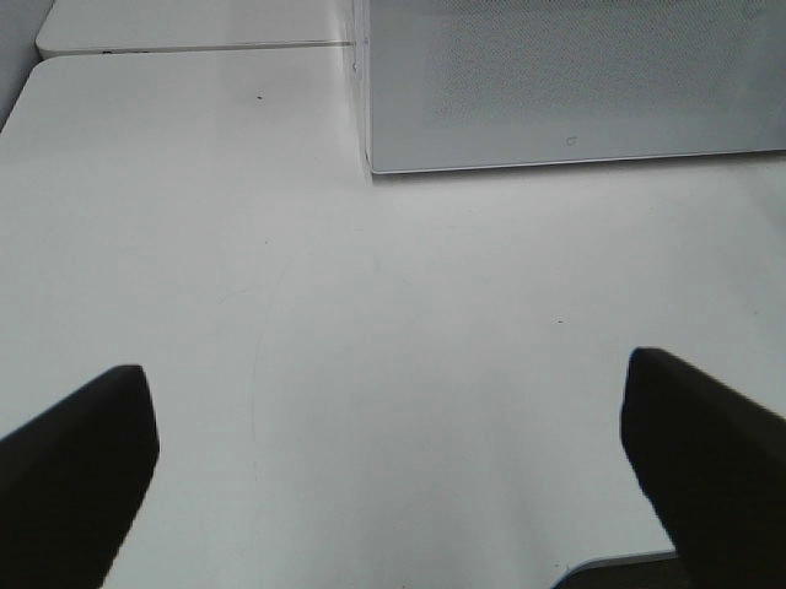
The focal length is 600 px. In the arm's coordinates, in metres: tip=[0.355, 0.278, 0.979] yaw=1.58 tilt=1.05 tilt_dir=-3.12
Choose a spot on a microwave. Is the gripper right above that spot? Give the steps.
Microwave: pixel (470, 82)
Spot straight below the gripper: below the picture
Gap right in the picture ~ 0.062 m
Gap up in the picture ~ 0.348 m
Picture right, in the arm's axes = (cos(yaw), sin(yaw)) = (cos(1.58), sin(1.58)) = (-0.009, 1.000)
Picture up, in the arm's axes = (-sin(yaw), cos(yaw)) = (-1.000, -0.009)
Move = gap right * picture right + gap up * picture up = 0.062 * (-0.009, 1.000) + 0.348 * (-1.000, -0.009) = (-0.349, 0.059) m
New position = tip + move = (0.355, 0.278) + (-0.349, 0.059) = (0.006, 0.337) m
Length of the move = sqrt((-0.349)**2 + 0.059**2) = 0.354 m
Lined up (within 0.02 m)? 0.354 >= 0.02, so no
